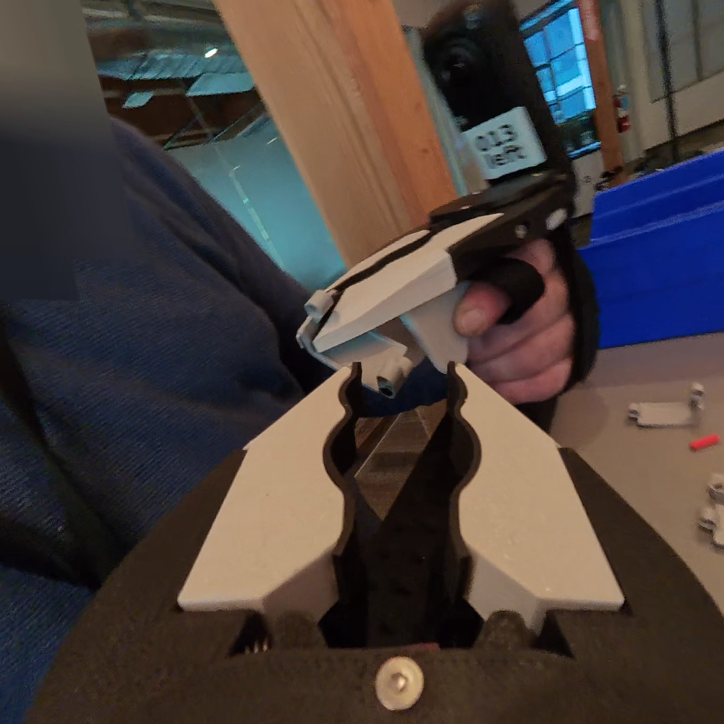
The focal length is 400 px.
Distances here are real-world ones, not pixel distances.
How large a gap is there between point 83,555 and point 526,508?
20.1cm

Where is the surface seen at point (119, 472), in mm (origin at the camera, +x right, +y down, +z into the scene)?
(-118, 57, 208)

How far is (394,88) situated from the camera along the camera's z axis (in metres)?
0.630

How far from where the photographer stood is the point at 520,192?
0.629ft

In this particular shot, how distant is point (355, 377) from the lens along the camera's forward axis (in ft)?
0.403

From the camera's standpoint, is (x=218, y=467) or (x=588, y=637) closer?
(x=588, y=637)

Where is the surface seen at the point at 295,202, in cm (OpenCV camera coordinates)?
(-40.8, -100.9, 283.8)

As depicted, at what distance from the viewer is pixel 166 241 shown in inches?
11.57

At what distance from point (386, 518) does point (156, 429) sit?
0.153 meters

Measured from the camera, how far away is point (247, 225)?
2788mm

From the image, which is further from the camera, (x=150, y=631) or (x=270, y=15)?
(x=270, y=15)

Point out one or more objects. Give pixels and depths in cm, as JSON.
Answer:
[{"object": "wooden post", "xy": [329, 107], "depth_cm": 62.2}, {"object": "grey table", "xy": [703, 471], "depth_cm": 20.8}]

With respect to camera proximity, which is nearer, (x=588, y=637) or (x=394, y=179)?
(x=588, y=637)

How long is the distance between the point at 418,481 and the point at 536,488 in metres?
0.224

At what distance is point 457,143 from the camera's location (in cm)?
443.5

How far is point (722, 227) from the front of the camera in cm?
27.0

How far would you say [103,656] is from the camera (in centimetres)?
5.5

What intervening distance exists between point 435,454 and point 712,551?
18.1 centimetres
